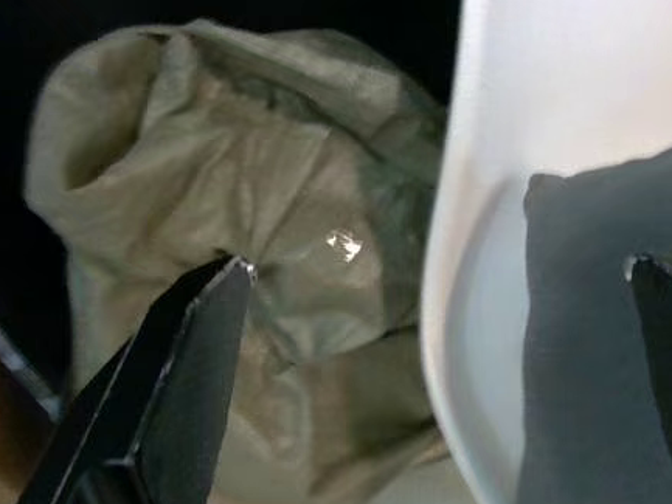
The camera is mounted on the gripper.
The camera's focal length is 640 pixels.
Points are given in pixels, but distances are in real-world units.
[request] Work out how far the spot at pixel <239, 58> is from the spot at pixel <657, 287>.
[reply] 39.4 centimetres
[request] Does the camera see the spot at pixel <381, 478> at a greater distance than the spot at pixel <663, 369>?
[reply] yep
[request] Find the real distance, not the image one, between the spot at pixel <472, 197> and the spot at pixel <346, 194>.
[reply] 11.8 centimetres
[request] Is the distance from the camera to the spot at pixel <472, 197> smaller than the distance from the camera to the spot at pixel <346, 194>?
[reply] yep
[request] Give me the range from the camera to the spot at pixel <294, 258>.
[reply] 49.4 centimetres
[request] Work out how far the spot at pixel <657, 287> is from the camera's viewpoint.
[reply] 10.1 centimetres
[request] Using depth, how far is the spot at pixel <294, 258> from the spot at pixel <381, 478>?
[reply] 27.7 centimetres
